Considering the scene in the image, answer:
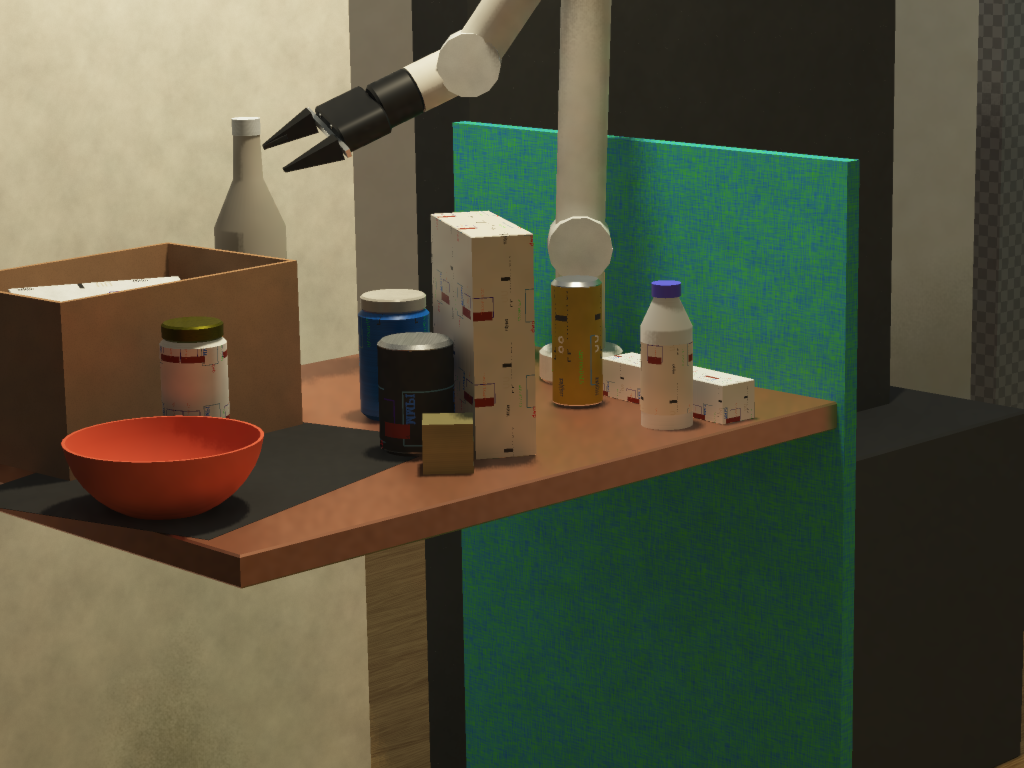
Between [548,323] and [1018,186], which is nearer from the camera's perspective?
[548,323]

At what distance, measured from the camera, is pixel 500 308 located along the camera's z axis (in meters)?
2.411

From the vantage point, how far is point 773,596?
2769mm

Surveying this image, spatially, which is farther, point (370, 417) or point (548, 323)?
point (548, 323)

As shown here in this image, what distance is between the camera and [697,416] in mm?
2592

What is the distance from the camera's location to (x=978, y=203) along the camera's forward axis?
5451mm

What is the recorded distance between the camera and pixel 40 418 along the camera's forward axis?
239.6 cm

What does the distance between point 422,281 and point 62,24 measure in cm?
71.9

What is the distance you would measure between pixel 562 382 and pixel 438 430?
297mm

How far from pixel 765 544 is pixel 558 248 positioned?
0.395m

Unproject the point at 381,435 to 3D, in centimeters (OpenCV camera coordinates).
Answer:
(-12.7, 5.0, 246.8)

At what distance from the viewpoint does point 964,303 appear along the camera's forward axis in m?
6.507

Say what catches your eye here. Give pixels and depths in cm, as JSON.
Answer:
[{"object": "box", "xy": [488, 326], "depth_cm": 241.2}, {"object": "can", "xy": [577, 341], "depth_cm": 262.8}]

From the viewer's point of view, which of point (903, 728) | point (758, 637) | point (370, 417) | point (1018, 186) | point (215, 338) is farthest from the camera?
point (1018, 186)

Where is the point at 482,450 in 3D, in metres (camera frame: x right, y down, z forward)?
(-0.028, 0.064, 2.435)

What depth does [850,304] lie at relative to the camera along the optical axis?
2.636 metres

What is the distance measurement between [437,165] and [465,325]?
37.18 inches

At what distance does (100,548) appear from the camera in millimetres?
3006
